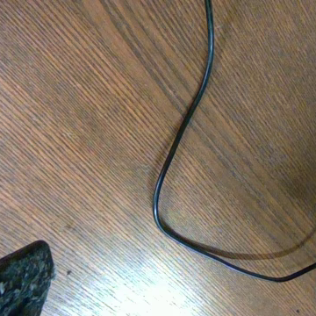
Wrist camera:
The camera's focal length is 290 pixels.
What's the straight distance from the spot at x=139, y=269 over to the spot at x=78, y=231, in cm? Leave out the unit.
4.9
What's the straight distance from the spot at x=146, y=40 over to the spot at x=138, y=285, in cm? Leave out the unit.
15.8
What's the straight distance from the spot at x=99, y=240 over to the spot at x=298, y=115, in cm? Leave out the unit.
15.6
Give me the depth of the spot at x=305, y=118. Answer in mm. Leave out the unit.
187
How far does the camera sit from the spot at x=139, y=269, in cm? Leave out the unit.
19.5
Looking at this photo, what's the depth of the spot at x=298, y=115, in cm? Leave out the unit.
18.6
